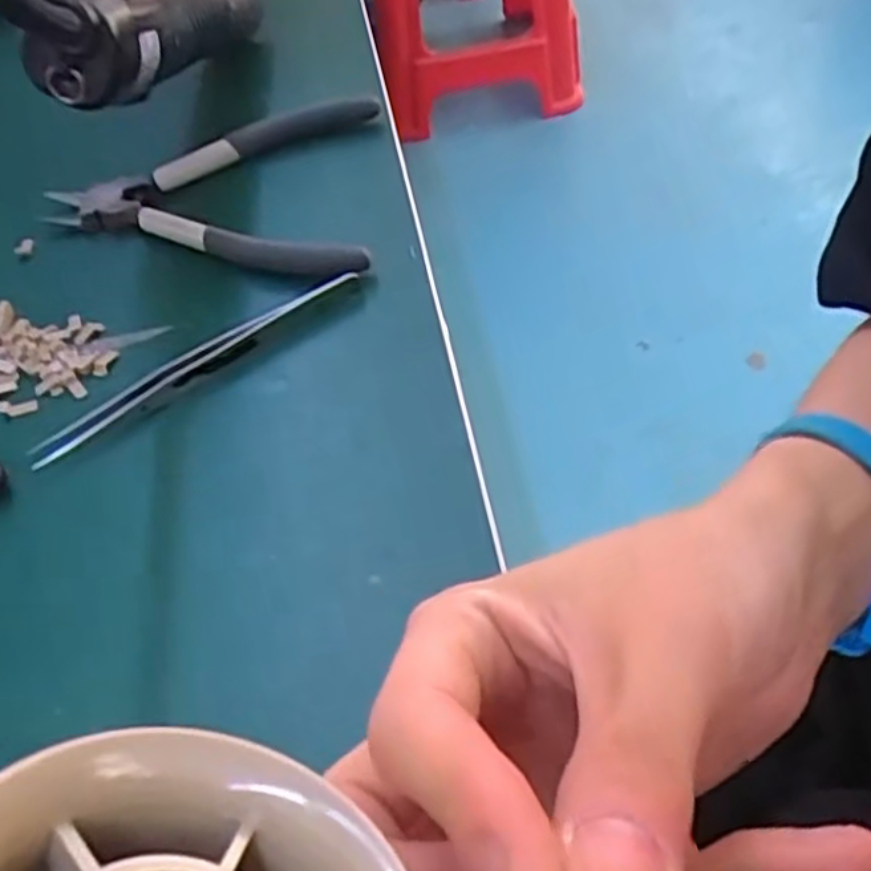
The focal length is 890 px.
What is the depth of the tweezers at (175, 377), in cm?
31.8
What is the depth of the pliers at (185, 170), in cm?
39.0
